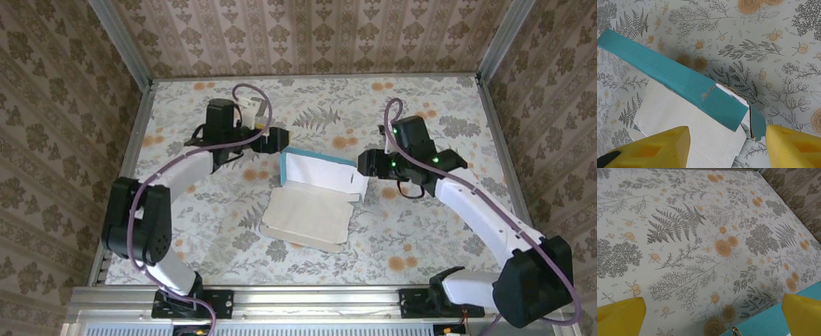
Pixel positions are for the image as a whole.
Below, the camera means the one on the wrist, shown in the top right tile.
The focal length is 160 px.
The fingertips would draw level with the paper box at (676, 117) after a forward move of 16.9 cm.
To grasp the paper box at (676, 117), the jaws have to slide left.
